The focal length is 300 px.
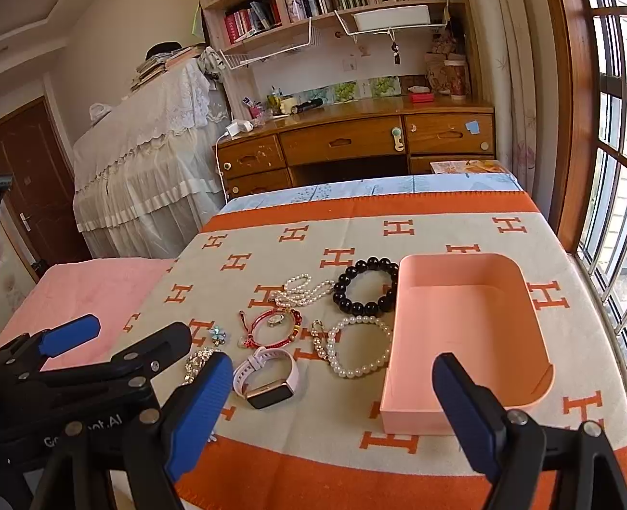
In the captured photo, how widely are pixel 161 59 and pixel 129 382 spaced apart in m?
1.779

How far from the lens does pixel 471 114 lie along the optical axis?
2.749ft

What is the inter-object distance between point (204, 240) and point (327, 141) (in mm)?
712

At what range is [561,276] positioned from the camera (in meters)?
0.263

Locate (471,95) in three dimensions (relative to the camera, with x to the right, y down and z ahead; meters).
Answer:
(0.645, -0.689, 0.979)

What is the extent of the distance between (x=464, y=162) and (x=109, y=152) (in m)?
1.959

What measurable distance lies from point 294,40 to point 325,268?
144.7cm

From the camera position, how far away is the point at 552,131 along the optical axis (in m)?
0.626

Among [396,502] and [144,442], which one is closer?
[144,442]

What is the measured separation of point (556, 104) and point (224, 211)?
985 millimetres

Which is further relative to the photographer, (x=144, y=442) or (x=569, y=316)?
(x=569, y=316)

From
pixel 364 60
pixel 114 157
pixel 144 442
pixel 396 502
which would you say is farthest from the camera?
pixel 114 157

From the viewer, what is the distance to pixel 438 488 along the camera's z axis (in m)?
0.148

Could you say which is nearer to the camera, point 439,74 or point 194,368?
point 194,368

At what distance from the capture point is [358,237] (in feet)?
1.439

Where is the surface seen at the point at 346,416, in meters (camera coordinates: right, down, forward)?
(0.027, 0.137, 0.222)

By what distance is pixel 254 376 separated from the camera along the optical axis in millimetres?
282

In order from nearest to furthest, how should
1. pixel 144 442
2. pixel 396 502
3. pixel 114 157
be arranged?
pixel 144 442, pixel 396 502, pixel 114 157

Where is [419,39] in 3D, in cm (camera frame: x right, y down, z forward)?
(49.5, -107.9, 109.8)

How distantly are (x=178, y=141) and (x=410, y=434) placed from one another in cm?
147.2

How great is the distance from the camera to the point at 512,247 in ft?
1.077

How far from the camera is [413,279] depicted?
1.035 ft

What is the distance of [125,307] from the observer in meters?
0.711
